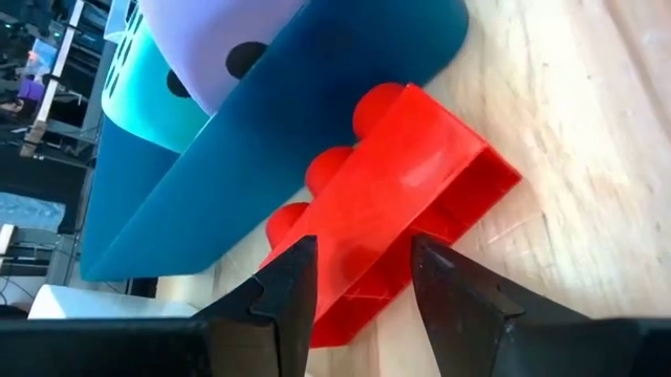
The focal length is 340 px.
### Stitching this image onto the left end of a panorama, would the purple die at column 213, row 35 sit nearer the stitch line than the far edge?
No

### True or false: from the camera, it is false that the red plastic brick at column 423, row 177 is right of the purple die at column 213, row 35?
False

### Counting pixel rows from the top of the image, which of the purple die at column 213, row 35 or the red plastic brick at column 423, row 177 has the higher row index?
The red plastic brick

